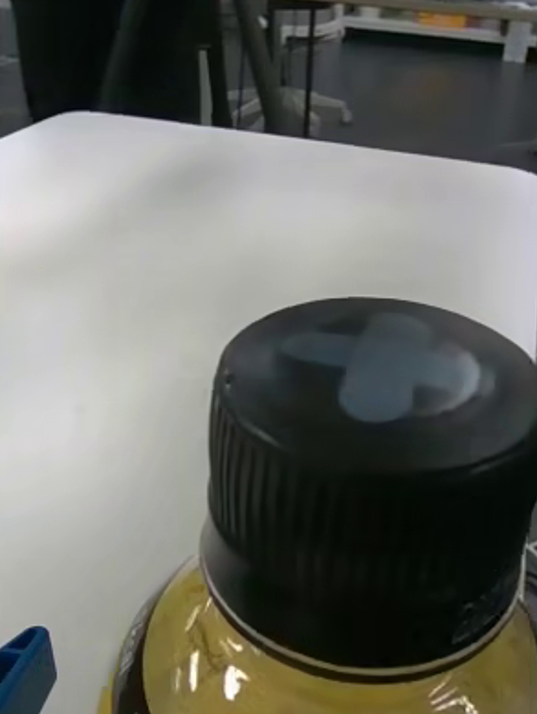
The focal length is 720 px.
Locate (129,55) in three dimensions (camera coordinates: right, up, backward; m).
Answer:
(-0.260, 0.565, -1.454)

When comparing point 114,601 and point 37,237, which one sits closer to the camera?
point 114,601

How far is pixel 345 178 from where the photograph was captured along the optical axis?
0.786 m

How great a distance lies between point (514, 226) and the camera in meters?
0.681

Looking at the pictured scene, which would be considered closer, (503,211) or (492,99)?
(503,211)

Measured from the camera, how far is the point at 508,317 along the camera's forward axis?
0.527m

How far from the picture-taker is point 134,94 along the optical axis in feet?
5.575

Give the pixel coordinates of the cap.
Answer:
(382, 465)

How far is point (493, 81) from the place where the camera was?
4.970m

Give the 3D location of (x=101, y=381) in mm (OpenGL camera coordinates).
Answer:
(-100, -16, -443)

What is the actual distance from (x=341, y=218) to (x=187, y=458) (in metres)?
0.372

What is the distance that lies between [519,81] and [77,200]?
196.19 inches

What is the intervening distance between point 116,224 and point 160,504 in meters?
0.367

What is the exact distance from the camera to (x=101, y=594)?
30.2cm

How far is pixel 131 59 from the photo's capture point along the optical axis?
1.467 meters

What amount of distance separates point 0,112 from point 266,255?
3527 millimetres

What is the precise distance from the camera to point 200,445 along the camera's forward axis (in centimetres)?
39.1
